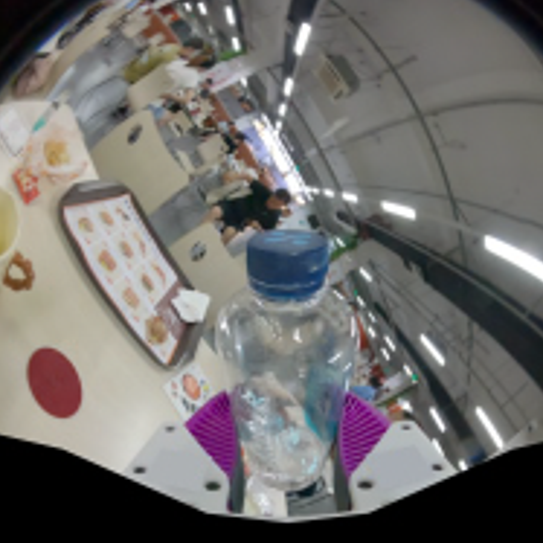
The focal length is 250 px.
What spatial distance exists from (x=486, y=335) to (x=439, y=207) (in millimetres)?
2364

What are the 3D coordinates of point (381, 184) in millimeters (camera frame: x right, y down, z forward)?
(2185, -1806, 4576)

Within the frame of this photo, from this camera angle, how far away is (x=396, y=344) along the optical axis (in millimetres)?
7260

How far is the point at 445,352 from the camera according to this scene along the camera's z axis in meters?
4.75

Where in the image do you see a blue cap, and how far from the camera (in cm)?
(286,259), 7.8 cm

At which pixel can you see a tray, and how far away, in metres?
(123,259), 0.457 metres

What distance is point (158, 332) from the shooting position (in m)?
0.46

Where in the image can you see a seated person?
(248,201)

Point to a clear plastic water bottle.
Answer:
(283,376)

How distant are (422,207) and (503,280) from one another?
1869 millimetres

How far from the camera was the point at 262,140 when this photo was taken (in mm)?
6997

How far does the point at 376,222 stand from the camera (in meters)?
6.02

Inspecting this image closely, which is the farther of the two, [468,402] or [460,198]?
[468,402]

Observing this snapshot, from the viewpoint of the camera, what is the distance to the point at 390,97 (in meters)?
2.71

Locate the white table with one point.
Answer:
(50,317)

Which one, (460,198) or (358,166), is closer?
(460,198)

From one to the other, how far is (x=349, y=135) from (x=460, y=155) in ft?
9.32

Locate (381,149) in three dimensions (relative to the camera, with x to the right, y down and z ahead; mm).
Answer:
(1916, -2235, 3855)

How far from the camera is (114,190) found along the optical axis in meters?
0.50

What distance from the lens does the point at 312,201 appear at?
777.5 centimetres

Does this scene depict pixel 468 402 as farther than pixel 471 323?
Yes

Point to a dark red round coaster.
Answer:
(59, 384)

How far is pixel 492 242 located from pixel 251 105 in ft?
23.61
